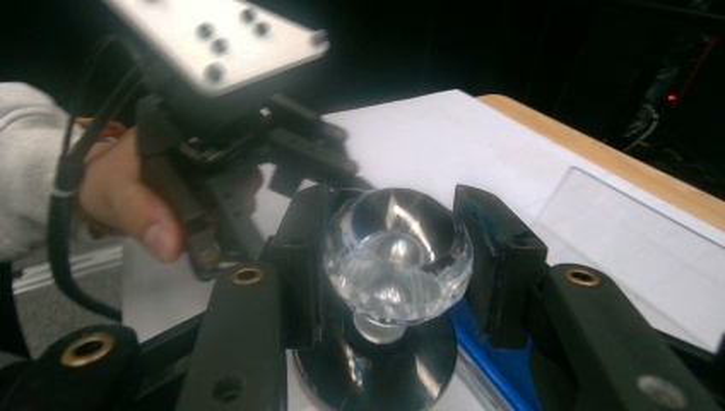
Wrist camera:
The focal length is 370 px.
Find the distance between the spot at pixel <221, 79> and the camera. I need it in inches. roughly 4.9 inches
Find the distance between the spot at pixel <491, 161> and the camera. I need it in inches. roughly 17.1 inches
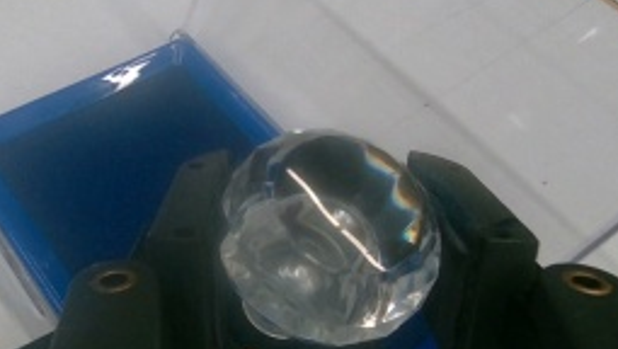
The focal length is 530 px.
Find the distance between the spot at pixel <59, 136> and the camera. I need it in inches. roughly 5.9 inches
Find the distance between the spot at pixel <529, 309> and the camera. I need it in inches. roughly 3.0 inches
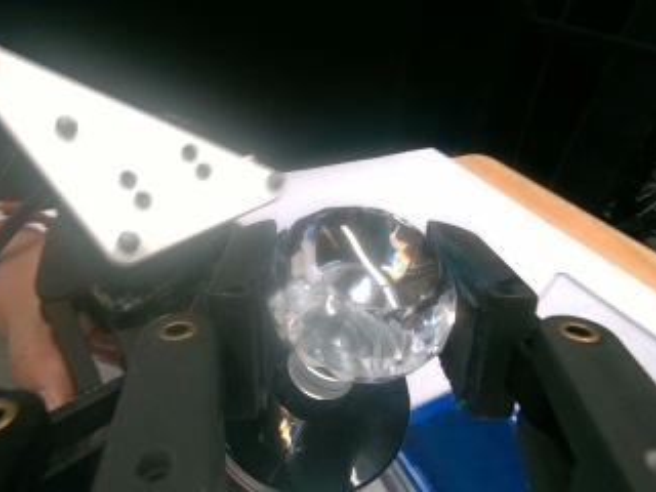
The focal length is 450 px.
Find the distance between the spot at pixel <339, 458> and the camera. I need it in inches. roughly 3.6 inches
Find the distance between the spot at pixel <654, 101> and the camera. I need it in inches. roughly 50.5 inches
